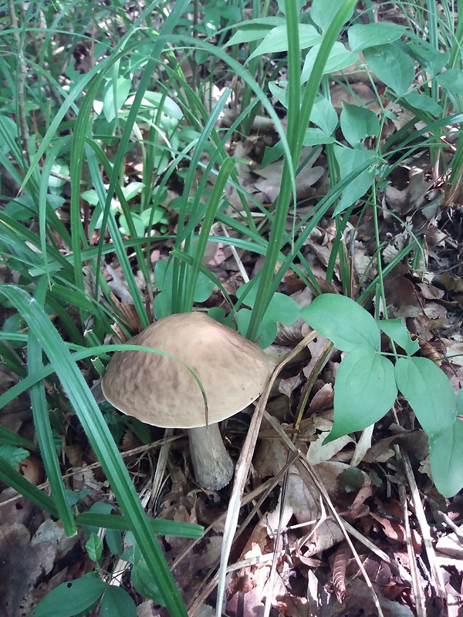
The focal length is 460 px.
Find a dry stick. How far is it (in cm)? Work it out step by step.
Position in the image: (424, 527)
Edges: (396, 445), (444, 604)
Span in pixels = √((444 − 396)² + (604 − 445)²) = 166 px
Physical span ≈ 11.0 cm
Depth = focal length × physical span / span in pixels = 460 × 11.0 / 166 = 30.5 cm
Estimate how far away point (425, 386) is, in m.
0.226
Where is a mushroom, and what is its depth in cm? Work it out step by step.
Position in the image: (180, 388)
Edges: (143, 331), (232, 474)
Span in pixels = √((232 − 143)² + (474 − 331)²) = 168 px
Physical span ≈ 9.8 cm
Depth = focal length × physical span / span in pixels = 460 × 9.8 / 168 = 26.8 cm
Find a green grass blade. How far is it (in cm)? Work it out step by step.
Position in the image: (45, 429)
Edges: (41, 281), (69, 535)
Span in pixels = √((69 − 41)² + (535 − 281)²) = 256 px
Physical span ≈ 14.3 cm
Depth = focal length × physical span / span in pixels = 460 × 14.3 / 256 = 25.7 cm
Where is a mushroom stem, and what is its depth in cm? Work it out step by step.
Position in the image: (210, 457)
Edges: (201, 426), (218, 489)
Span in pixels = √((218 − 201)² + (489 − 426)²) = 65 px
Physical span ≈ 4.7 cm
Depth = focal length × physical span / span in pixels = 460 × 4.7 / 65 = 33.3 cm
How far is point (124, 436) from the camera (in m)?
0.366
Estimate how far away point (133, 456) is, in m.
0.363
